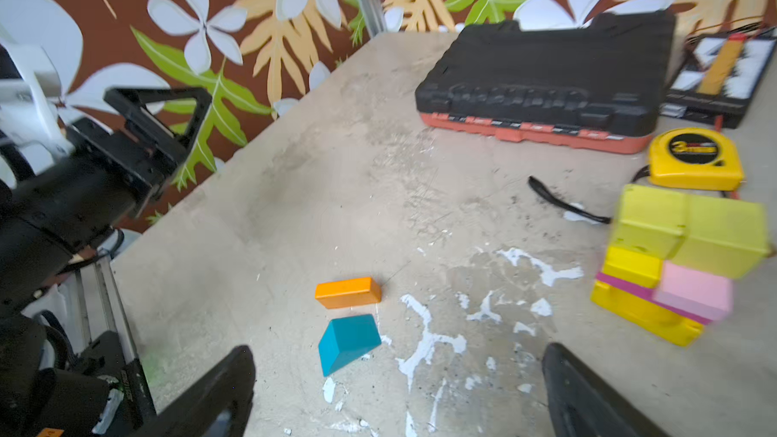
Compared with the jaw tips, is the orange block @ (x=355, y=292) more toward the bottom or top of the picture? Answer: The orange block @ (x=355, y=292) is closer to the top edge than the jaw tips.
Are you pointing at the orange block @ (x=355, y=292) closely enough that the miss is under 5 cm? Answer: No.
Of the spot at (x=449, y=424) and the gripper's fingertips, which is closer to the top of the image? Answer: The gripper's fingertips are closer to the top edge than the spot at (x=449, y=424).
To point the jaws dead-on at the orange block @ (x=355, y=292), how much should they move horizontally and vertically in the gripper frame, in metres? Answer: It's 0.035 m left and 0.107 m down in the gripper's frame.
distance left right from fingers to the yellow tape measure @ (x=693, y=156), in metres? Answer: It's 0.261 m right.
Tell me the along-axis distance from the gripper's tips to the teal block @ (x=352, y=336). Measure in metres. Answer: Looks like 0.114 m.
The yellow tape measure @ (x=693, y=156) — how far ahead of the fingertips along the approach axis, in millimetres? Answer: Roughly 175 mm ahead of the tips.
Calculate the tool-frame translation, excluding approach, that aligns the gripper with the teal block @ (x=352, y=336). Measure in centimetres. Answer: In the gripper's own frame, pointing the fingers straight at the teal block @ (x=352, y=336) calls for a shift of 3.6 cm left and 12.9 cm down.
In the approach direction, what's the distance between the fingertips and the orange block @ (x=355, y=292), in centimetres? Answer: About 14.1 cm along the axis.
